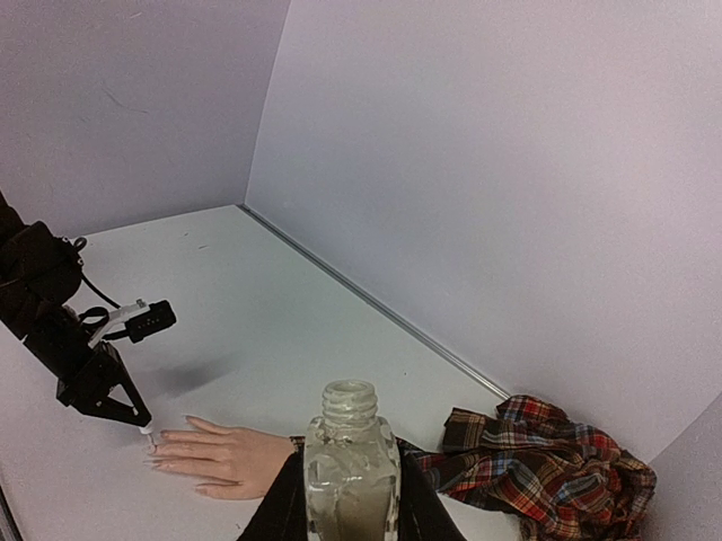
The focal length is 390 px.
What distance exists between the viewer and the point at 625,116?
452 millimetres

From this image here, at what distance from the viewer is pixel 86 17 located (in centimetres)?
47.5

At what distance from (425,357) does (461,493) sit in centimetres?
28.5

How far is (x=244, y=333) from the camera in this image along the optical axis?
619 millimetres

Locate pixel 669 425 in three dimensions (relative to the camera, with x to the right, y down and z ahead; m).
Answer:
(0.562, 0.274, 0.492)

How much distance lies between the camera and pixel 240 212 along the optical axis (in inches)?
38.22

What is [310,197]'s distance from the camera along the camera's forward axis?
2.915 ft

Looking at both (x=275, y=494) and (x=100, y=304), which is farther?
(x=100, y=304)

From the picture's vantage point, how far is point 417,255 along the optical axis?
0.748 m

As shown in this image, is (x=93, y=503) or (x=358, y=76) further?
(x=358, y=76)

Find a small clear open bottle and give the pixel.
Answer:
[352,472]

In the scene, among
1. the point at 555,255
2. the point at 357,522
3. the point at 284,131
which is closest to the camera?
the point at 357,522

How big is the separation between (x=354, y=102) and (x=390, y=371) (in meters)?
0.532

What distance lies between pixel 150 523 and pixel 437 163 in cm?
69.3

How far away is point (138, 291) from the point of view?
61.6 cm

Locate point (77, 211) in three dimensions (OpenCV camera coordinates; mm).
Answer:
(-580, -126, 671)

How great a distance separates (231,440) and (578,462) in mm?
449

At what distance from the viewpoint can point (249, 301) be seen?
69.1cm

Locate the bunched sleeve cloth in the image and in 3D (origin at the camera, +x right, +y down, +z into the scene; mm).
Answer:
(542,462), at (245, 248, 421)
